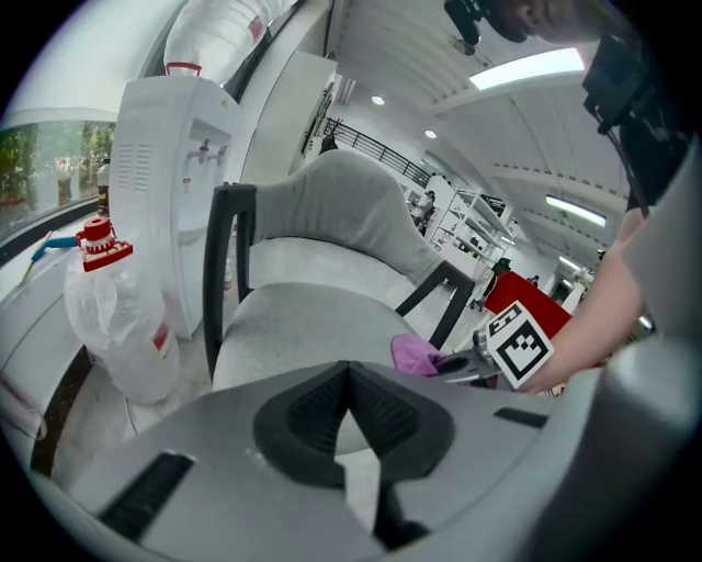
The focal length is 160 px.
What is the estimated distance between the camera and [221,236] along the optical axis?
15.5 centimetres

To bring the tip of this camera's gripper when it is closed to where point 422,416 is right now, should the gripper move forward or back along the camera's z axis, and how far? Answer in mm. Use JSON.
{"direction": "back", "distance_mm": 59}

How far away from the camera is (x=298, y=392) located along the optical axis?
68 millimetres

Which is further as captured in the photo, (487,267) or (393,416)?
(487,267)

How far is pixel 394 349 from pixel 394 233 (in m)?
0.340

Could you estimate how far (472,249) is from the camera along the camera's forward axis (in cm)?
320.8

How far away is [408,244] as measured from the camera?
0.480 metres

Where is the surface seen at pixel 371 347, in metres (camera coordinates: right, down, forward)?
(0.043, 0.127, 0.310)

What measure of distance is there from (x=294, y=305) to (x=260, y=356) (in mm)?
135

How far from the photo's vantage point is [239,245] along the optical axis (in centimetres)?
25.7

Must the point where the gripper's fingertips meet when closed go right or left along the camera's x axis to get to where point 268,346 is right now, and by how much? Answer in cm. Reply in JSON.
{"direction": "left", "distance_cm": 12.7}

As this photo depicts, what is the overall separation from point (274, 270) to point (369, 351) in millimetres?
1101

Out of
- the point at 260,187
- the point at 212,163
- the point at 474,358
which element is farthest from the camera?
the point at 212,163

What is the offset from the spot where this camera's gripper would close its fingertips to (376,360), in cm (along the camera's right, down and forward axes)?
(4.2, 8.8, 17.2)

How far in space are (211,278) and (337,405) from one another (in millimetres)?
193

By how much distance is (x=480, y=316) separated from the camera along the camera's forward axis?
279.4cm

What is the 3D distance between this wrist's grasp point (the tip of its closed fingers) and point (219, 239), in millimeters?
189

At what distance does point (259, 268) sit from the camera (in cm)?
113.1

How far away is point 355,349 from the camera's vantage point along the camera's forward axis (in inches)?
11.41

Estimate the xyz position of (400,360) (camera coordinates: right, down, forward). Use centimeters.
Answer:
(9.5, 14.4, 28.2)

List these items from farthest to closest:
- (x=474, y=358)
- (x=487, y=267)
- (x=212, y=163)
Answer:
(x=487, y=267) > (x=212, y=163) > (x=474, y=358)

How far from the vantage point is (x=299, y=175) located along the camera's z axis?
34.5 cm

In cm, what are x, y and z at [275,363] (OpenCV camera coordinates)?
(-10.0, 11.1, 20.4)

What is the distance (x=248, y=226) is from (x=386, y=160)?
279.30 inches

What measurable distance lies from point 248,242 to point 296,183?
180 mm

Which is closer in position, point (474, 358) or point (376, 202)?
point (474, 358)

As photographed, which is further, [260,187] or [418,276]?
[418,276]
